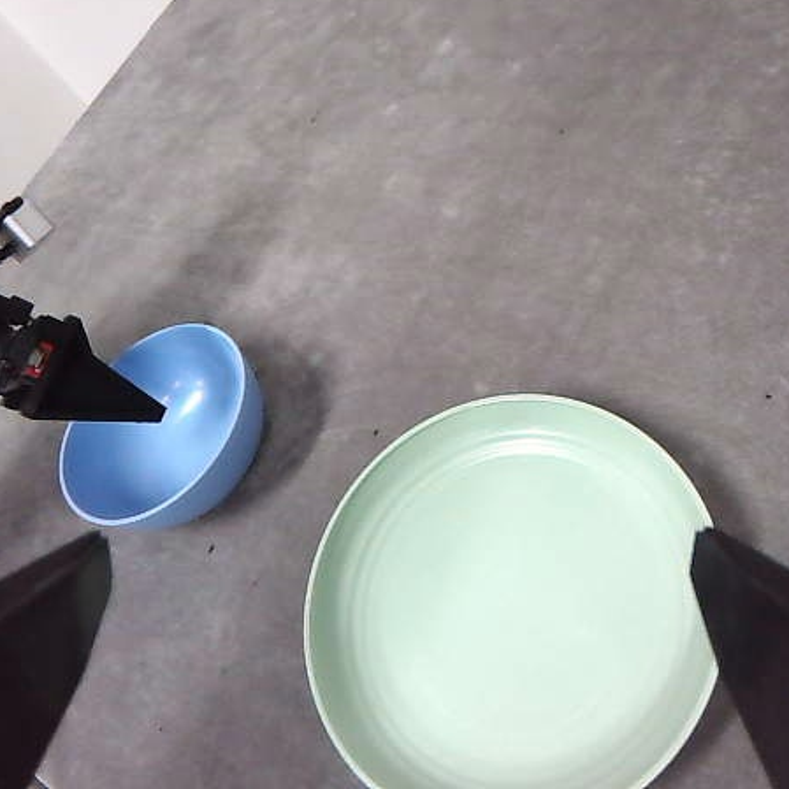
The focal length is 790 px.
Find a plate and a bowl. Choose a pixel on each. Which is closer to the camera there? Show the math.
Plate: at (505, 635), depth ≈ 37.1 cm
Bowl: at (162, 473), depth ≈ 51.3 cm
Compare the depths: 37.1 < 51.3
Closer: plate
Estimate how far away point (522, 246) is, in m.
0.496
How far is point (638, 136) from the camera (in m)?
0.503
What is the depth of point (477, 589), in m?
0.387
